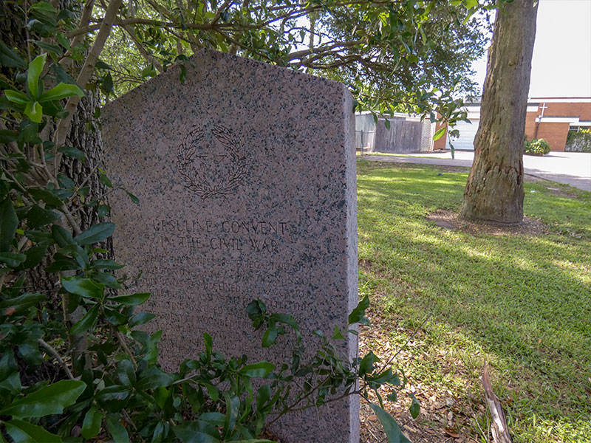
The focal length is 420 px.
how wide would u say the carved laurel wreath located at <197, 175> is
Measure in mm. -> 201
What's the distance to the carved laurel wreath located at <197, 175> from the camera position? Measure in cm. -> 117.7
